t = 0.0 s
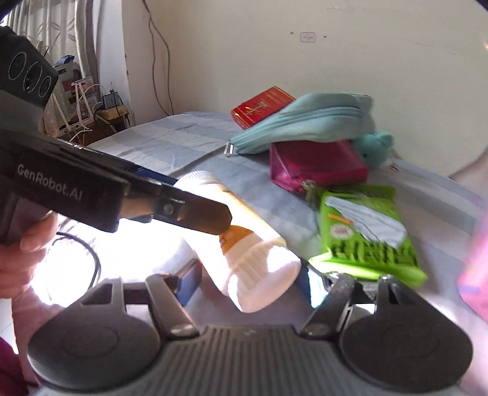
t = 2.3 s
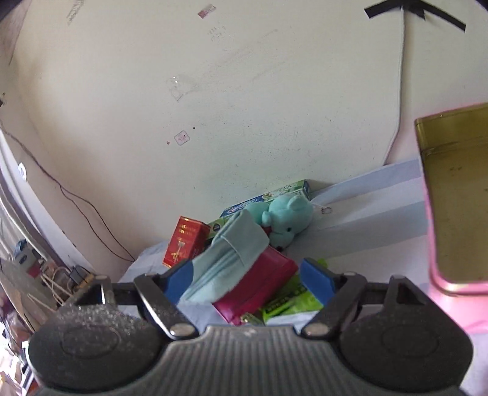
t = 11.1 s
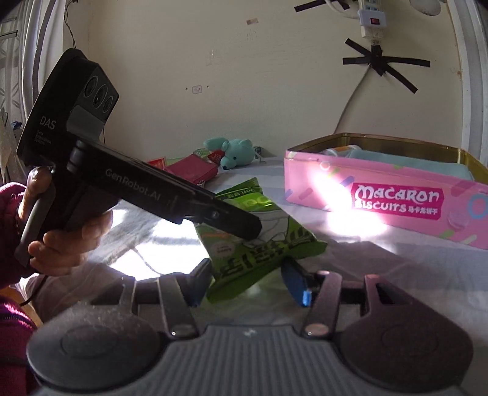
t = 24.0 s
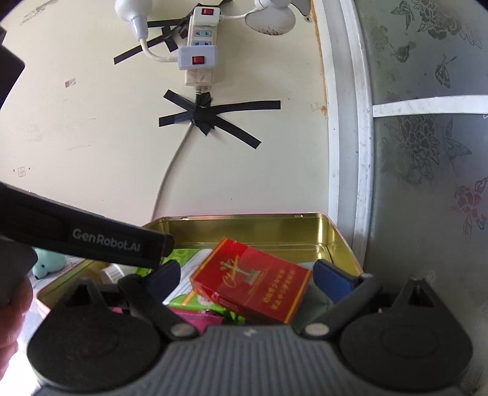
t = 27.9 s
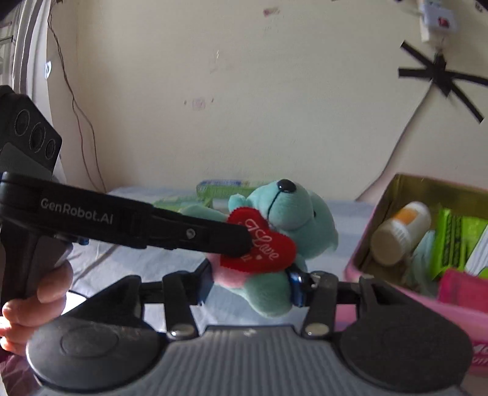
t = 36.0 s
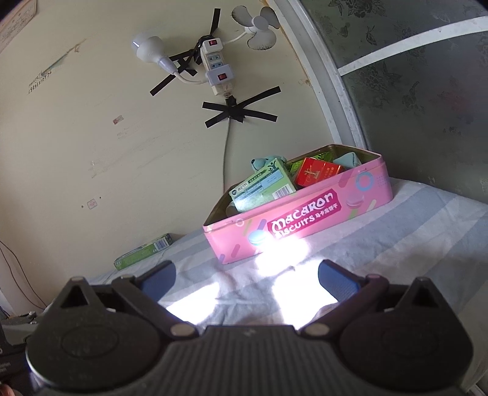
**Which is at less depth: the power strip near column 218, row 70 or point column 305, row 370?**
point column 305, row 370

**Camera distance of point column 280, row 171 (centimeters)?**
41 centimetres

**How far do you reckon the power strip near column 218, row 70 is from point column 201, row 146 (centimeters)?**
21 centimetres

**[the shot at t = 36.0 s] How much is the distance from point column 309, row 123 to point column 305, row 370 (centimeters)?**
68 centimetres

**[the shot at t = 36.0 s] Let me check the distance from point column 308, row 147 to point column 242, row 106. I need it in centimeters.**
23 centimetres

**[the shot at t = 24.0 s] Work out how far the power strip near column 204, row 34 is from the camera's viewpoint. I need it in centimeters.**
32 centimetres

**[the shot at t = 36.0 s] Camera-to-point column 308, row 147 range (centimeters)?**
64 centimetres

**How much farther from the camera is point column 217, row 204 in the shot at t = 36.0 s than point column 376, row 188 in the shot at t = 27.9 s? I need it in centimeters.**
8 centimetres

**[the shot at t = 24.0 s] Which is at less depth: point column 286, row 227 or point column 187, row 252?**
point column 187, row 252

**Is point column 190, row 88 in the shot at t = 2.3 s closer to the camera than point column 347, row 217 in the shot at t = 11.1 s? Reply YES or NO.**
NO

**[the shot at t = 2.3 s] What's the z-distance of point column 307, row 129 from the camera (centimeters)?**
36 centimetres

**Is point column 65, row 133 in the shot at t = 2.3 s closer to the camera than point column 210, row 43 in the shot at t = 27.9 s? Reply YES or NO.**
NO

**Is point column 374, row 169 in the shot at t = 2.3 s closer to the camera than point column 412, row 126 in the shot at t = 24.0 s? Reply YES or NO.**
NO

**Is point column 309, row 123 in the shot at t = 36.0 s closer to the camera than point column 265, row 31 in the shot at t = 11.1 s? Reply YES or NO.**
NO

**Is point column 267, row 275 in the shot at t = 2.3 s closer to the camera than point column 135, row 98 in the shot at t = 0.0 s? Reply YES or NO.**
YES

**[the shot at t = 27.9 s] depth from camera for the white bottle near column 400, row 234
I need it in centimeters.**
20 centimetres

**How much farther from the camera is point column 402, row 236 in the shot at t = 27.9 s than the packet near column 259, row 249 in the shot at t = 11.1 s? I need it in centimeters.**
7 centimetres

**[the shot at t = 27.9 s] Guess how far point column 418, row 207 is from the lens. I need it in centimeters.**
23 centimetres

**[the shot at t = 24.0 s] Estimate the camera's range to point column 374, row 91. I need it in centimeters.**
33 centimetres

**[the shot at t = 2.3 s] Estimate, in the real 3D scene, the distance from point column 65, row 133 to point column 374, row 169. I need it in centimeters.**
87 centimetres

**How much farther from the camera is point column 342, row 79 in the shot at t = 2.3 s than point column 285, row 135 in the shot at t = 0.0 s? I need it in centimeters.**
10 centimetres

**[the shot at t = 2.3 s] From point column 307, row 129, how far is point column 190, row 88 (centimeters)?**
23 centimetres

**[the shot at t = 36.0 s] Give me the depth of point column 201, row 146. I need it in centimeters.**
59 centimetres

